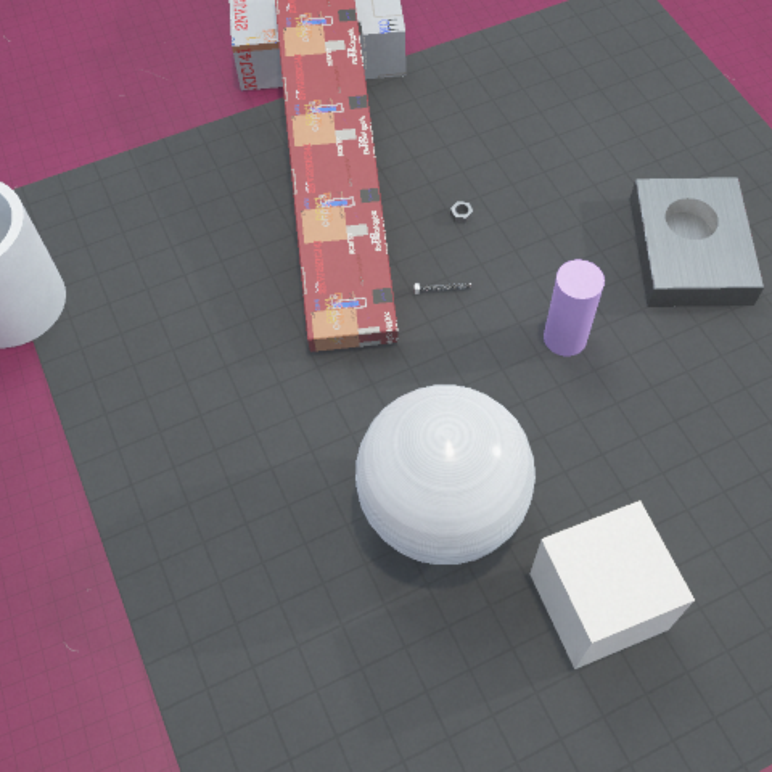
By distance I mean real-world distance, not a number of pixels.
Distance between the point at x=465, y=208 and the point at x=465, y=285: 47 mm
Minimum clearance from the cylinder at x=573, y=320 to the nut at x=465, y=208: 69 mm
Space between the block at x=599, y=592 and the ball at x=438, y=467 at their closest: 11 mm
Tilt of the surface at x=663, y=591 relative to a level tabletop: 0 deg
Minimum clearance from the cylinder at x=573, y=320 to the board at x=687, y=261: 33 mm
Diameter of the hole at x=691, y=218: 25 mm
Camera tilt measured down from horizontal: 61 deg
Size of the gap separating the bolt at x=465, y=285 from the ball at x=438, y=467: 77 mm
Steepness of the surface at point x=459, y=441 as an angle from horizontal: 9 deg
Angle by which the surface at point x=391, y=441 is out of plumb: 54 deg
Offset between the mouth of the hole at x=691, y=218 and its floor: 11 mm
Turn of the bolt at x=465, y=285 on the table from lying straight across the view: 4 deg
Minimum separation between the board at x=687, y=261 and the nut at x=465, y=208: 80 mm
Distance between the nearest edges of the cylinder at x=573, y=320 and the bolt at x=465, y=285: 40 mm
